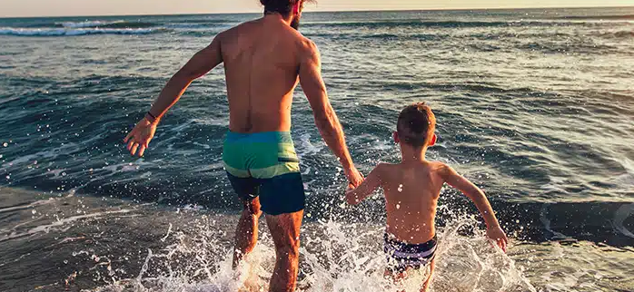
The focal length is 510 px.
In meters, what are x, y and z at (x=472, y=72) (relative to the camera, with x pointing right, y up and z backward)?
(4.73, 2.26, -15.86)

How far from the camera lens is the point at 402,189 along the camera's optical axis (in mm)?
3665

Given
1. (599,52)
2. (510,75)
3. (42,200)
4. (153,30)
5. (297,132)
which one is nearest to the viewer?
(42,200)

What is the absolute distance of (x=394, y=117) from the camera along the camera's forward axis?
33.6 ft

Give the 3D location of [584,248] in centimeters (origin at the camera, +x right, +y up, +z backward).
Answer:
(268, -104, -525)

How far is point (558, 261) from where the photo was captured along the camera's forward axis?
498 centimetres

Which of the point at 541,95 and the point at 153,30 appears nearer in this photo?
the point at 541,95

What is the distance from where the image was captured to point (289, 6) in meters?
3.34

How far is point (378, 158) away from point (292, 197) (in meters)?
4.62

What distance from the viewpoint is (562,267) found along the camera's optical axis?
4.87m

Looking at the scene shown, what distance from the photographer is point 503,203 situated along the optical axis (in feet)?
20.4

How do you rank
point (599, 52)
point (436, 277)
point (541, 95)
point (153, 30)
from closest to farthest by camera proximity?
point (436, 277)
point (541, 95)
point (599, 52)
point (153, 30)

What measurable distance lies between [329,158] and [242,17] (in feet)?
231

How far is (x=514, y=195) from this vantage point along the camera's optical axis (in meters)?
6.45

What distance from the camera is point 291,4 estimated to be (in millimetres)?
3337

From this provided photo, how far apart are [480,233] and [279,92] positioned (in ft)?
10.6

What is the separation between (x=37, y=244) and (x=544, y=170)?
6.48 meters

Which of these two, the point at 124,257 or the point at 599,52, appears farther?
the point at 599,52

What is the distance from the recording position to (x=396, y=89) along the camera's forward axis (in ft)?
43.8

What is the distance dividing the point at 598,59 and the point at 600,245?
15.4 meters

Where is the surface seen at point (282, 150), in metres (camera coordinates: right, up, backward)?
(-0.23, -0.03, -3.38)

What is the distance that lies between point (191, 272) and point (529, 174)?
4.90 m
